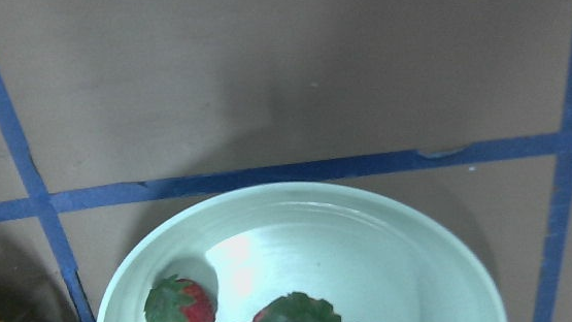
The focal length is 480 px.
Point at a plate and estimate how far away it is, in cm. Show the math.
Location: (349, 247)
Edges: (104, 295), (498, 294)
Apparent size = sqrt((498 - 104)^2 + (295 - 294)^2) = 394 px
Actual size ≈ 17.4 cm
Distance from the camera = focal length * actual size / apparent size = 480 * 17.4 / 394 = 21.2 cm
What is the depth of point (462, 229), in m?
0.225
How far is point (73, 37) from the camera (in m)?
0.191
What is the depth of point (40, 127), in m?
0.209
